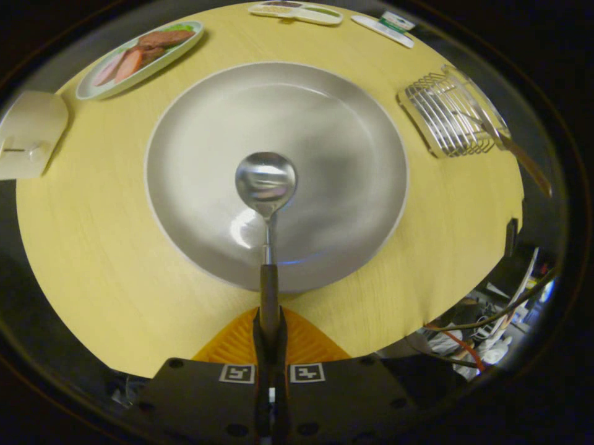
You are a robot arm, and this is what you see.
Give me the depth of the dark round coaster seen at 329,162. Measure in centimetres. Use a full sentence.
No dark round coaster in view, so I can't say.

Give a pixel on a spoon, and its distance along the optical axis in centimetres.
266,185, 14.6 cm

